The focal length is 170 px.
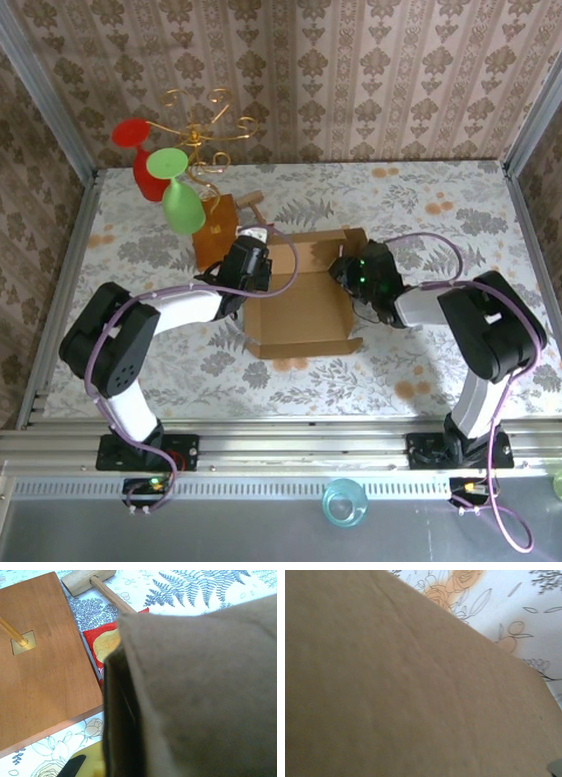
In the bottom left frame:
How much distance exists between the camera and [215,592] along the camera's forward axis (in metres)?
0.224

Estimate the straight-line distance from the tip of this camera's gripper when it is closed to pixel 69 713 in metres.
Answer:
0.085

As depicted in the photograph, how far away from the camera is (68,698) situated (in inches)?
6.08

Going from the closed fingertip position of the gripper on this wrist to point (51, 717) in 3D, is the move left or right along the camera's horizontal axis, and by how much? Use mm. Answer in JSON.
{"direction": "left", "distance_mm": 80}

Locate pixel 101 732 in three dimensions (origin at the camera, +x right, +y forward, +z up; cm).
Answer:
(-3.6, 15.8, -5.5)

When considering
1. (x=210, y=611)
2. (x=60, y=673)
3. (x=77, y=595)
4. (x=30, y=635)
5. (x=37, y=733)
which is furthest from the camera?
(x=77, y=595)

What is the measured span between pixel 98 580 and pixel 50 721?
0.181 meters

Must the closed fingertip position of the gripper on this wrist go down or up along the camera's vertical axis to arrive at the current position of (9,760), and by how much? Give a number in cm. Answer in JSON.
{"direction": "down", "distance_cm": 4.5}

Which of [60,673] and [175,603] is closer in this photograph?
[60,673]

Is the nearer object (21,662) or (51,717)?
(51,717)

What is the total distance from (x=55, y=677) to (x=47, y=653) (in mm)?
31

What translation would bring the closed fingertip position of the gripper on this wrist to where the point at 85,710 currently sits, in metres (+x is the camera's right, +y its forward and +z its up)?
(-0.050, 0.055, 0.001)

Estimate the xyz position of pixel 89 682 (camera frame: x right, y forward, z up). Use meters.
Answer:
(-0.048, 0.160, -0.008)

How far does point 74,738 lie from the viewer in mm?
157

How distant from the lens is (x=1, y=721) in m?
0.149

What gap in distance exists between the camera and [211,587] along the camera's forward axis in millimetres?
228

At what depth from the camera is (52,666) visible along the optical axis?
0.170 m

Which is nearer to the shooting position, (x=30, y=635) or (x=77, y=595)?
(x=30, y=635)

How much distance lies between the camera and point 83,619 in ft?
0.713

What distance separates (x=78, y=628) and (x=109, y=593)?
0.058m

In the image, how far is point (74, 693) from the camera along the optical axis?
0.156 m

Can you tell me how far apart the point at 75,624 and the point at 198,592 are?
0.541ft

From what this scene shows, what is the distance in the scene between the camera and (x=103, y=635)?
0.603 ft

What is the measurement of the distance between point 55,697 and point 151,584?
0.637 feet

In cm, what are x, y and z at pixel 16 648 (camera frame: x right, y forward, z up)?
(-13.4, 18.2, 2.8)

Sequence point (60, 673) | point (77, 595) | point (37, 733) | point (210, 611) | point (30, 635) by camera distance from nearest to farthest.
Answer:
point (37, 733) < point (60, 673) < point (30, 635) < point (210, 611) < point (77, 595)
